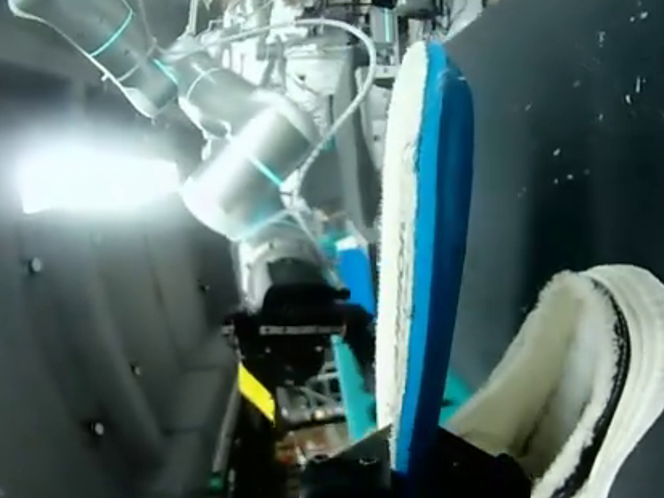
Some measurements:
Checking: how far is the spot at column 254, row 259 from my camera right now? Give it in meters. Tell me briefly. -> About 0.370 meters.
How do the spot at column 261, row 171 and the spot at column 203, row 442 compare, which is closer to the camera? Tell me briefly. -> The spot at column 261, row 171, I think.
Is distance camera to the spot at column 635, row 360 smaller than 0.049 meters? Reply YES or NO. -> NO
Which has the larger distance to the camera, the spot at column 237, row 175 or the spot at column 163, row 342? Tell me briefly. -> I think the spot at column 163, row 342.
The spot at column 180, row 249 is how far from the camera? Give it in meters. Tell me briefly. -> It's 4.693 meters away.
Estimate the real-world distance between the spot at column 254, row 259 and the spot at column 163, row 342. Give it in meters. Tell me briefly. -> The distance is about 4.121 meters.
